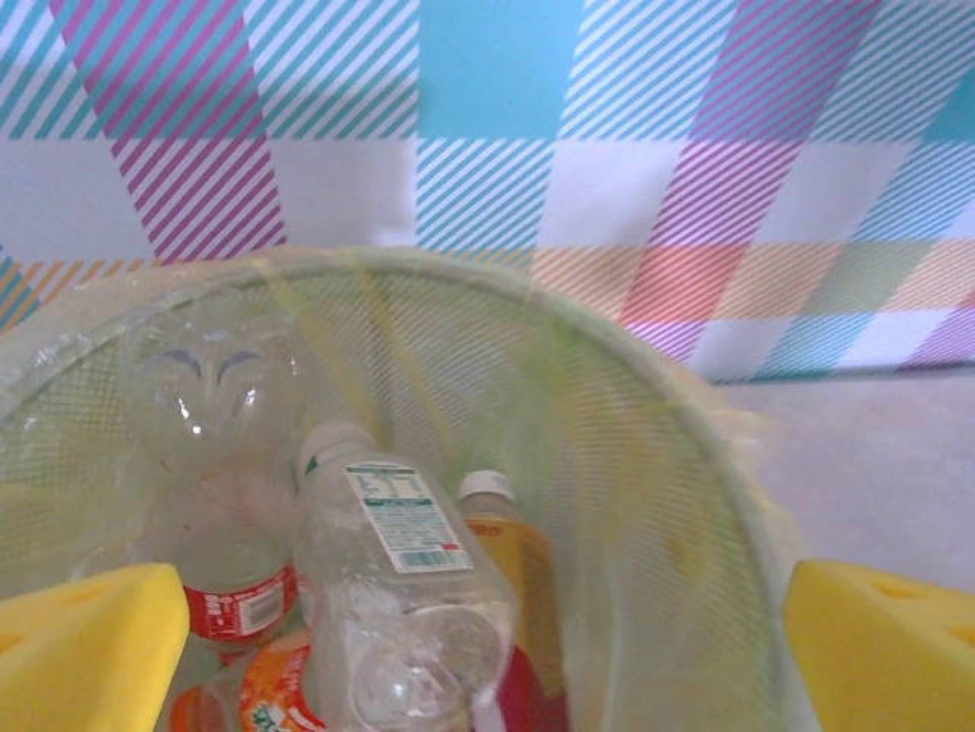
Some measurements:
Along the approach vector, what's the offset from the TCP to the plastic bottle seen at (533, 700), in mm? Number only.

72

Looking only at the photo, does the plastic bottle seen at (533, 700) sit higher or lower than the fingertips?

lower

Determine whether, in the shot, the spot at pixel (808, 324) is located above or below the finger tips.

above

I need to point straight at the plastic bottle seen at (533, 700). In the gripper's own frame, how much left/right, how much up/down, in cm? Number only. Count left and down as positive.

(-2, 13)

